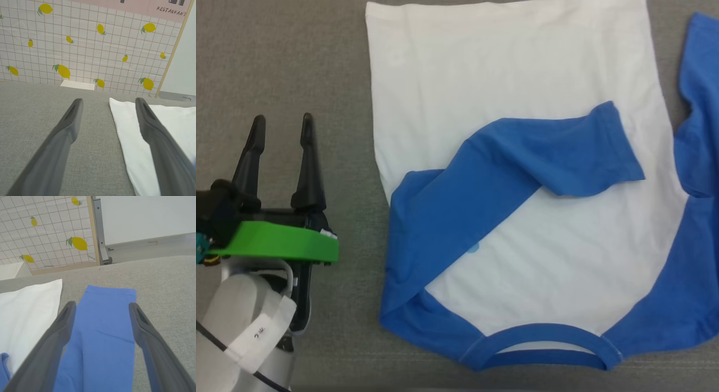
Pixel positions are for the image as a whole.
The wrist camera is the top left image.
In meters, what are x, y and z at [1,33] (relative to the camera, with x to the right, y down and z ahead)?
(-0.569, -0.386, 0.777)

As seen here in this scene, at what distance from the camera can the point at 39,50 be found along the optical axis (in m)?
0.82

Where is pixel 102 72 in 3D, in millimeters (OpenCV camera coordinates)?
(35, -176, 885)

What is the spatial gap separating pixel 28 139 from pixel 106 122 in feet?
0.48

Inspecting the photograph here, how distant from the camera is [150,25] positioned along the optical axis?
726 millimetres

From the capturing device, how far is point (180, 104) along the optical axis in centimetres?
40.1

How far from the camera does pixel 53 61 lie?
0.86 meters

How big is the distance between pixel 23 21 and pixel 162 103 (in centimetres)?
83.9

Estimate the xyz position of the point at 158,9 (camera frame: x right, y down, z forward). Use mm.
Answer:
(336, -486, 684)

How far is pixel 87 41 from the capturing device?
0.78 meters

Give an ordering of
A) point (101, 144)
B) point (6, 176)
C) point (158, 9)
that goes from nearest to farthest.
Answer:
point (6, 176) < point (101, 144) < point (158, 9)

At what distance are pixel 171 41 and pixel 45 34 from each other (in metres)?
0.75

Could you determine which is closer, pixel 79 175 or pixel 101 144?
pixel 79 175

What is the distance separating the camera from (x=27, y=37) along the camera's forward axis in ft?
2.58

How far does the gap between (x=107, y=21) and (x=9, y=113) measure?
0.68m

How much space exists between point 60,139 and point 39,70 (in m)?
0.93

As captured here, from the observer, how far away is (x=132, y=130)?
26.6 centimetres

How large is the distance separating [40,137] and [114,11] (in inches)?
29.02

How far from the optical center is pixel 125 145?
23.4 cm

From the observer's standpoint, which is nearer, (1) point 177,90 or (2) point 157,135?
(2) point 157,135

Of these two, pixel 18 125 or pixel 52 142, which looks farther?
pixel 18 125

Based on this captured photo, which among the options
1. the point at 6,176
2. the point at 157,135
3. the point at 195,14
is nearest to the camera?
the point at 157,135

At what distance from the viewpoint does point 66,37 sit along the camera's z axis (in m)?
0.78
